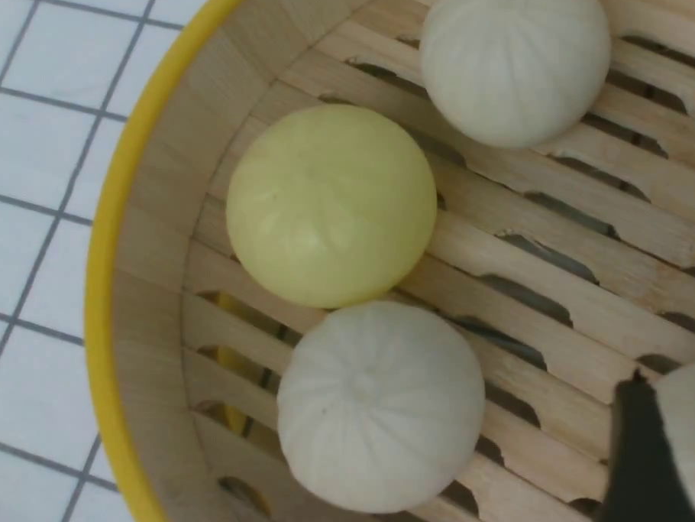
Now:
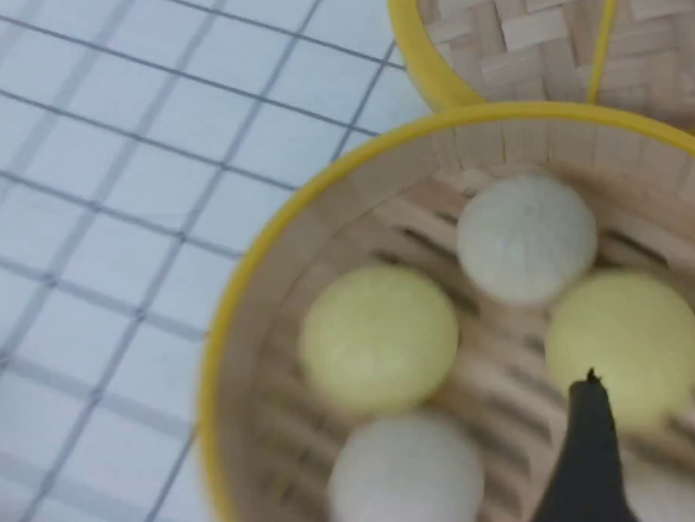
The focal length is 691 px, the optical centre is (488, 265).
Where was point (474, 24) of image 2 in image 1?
out of view
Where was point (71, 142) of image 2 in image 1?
out of view
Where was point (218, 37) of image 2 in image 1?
out of view
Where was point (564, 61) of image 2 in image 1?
out of view
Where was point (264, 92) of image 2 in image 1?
out of view
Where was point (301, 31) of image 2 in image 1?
out of view
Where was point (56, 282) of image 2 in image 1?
out of view
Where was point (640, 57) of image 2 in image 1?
out of view
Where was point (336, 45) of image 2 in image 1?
out of view
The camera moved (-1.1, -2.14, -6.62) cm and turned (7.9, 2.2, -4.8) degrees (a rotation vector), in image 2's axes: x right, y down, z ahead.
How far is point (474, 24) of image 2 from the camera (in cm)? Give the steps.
Match in image 1: out of view, so can't triangulate
Depth by eye ~ 33.0 cm
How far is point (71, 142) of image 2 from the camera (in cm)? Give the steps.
Match in image 1: out of view, so can't triangulate
Depth by eye ~ 38.1 cm
